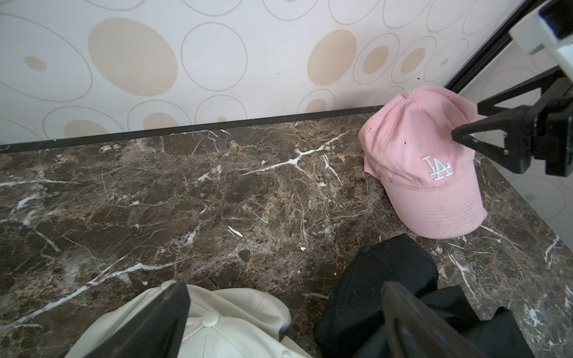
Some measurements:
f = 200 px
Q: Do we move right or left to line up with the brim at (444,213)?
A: Right
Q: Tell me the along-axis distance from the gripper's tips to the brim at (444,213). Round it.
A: 0.19 m
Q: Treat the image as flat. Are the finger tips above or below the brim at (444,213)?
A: Below
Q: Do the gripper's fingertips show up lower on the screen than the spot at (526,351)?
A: No
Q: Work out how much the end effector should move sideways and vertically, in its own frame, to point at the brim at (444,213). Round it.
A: Right: 0.25 m and down: 0.10 m
